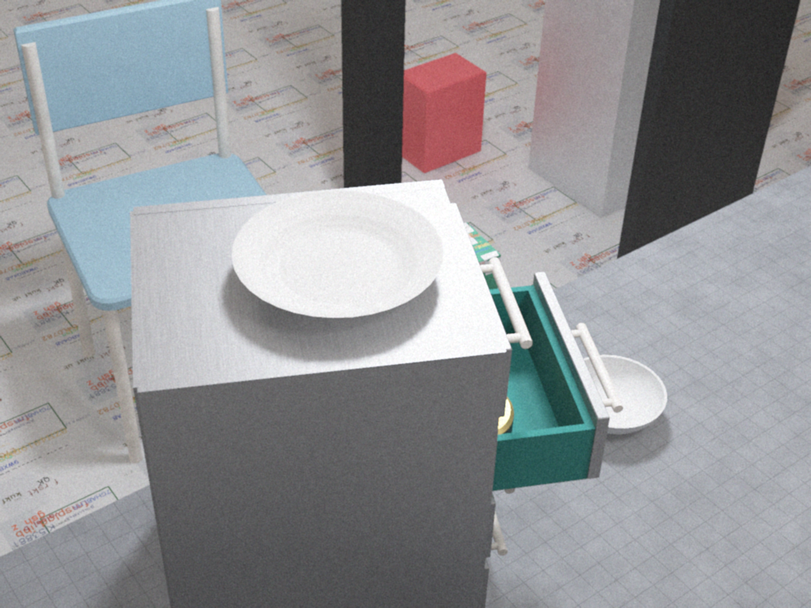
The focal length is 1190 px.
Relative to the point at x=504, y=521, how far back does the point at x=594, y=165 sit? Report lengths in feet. ~6.2 feet
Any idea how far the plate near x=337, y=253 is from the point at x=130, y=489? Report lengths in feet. ~5.2 feet
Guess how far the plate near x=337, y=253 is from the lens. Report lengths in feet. ~3.6 feet
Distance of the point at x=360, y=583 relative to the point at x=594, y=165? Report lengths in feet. ~7.5 feet
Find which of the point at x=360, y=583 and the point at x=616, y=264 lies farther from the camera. the point at x=616, y=264
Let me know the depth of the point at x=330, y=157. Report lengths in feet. ~11.7 feet
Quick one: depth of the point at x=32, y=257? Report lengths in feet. ~10.4 feet
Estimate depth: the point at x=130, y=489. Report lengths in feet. ~8.3 feet
